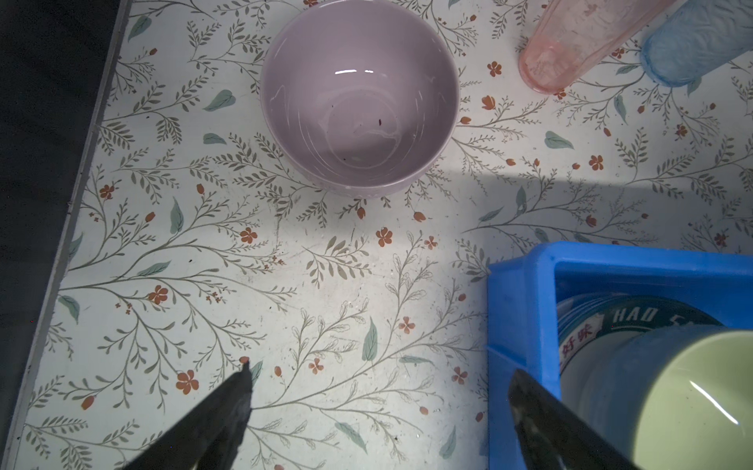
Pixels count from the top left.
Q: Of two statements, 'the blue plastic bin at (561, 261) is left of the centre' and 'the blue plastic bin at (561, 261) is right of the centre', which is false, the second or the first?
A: The first.
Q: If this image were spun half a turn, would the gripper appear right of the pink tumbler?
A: Yes.
